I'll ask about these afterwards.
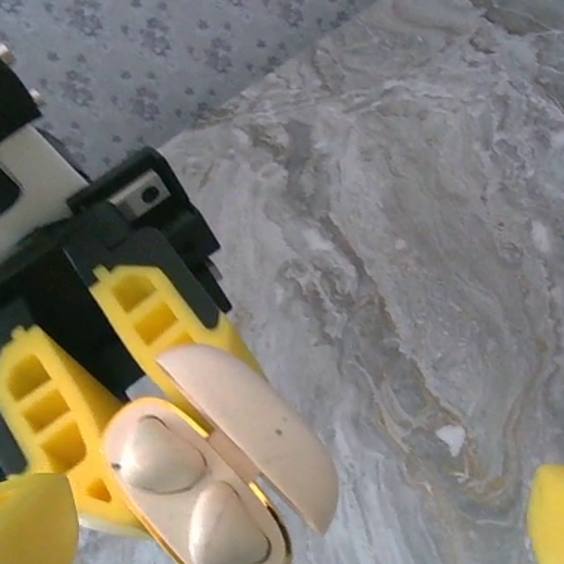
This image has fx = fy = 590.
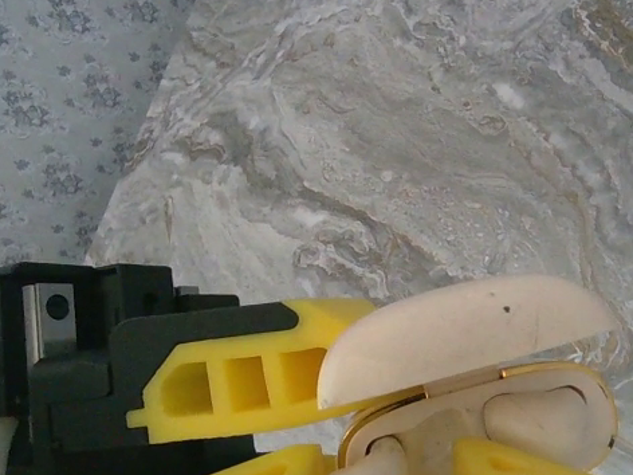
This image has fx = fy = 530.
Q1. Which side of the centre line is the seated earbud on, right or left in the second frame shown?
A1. right

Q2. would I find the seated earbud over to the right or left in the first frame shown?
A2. left

